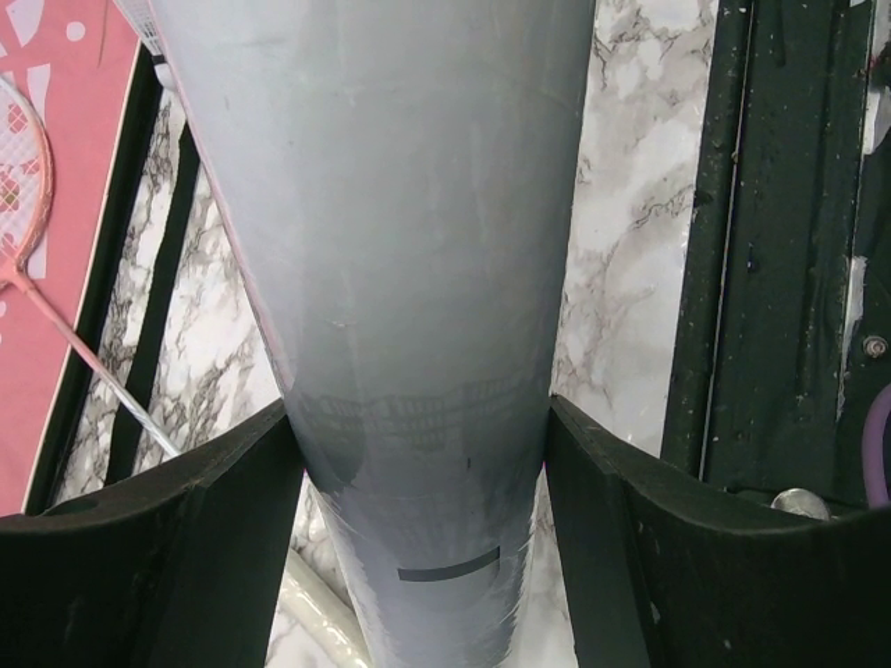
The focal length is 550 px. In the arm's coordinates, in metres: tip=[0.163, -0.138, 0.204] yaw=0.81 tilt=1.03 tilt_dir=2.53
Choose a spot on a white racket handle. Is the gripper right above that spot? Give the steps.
White racket handle: pixel (22, 281)
Where the gripper would land: (425, 409)
Gap right in the picture ≈ -0.360 m
Gap up in the picture ≈ 0.096 m
Picture right, in the arm's axes = (cos(yaw), sin(yaw)) = (cos(0.81), sin(0.81)) = (0.689, 0.724)
Picture up, in the arm's axes = (-sin(yaw), cos(yaw)) = (-0.724, 0.689)
Move = gap right × picture right + gap up × picture up = -0.360 × (0.689, 0.724) + 0.096 × (-0.724, 0.689) = (-0.318, -0.194) m
New position = tip + move = (0.163, -0.138) + (-0.318, -0.194) = (-0.155, -0.332) m
Distance to move = √((-0.318)² + (-0.194)²) = 0.373 m
Lined up (within 0.02 m)? 0.373 ≥ 0.02, so no
